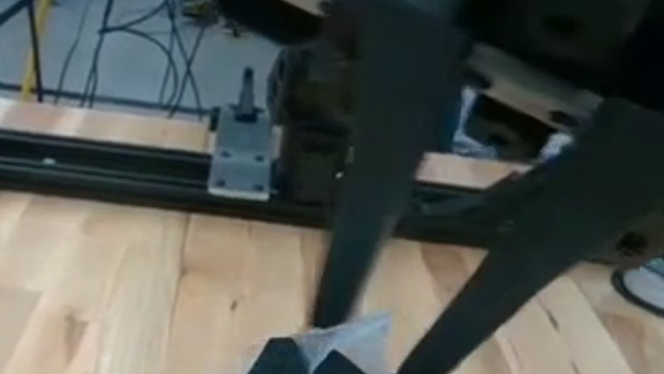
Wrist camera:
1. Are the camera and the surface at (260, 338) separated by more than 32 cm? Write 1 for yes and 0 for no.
1
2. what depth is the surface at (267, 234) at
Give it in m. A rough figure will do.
0.52 m
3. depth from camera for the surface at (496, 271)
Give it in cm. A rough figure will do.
13 cm
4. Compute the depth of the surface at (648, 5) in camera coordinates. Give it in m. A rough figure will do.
0.14 m
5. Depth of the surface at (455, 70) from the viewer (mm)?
140 mm
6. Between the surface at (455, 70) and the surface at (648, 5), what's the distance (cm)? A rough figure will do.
4 cm
